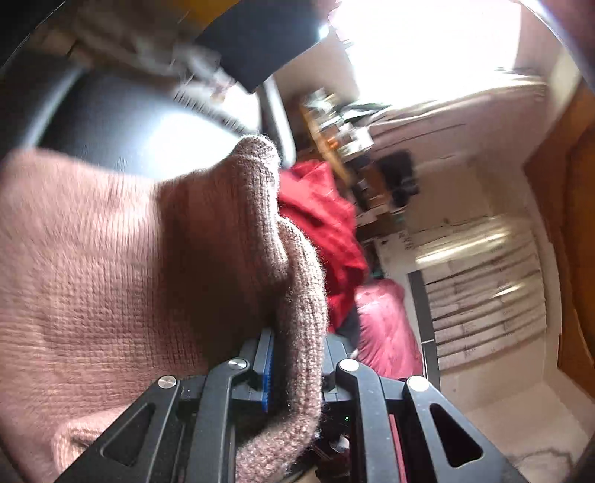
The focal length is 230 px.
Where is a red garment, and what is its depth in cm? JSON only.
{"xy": [311, 200], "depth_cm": 43.5}
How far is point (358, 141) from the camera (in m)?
1.30
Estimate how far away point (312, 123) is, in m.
1.11
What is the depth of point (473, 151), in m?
1.85
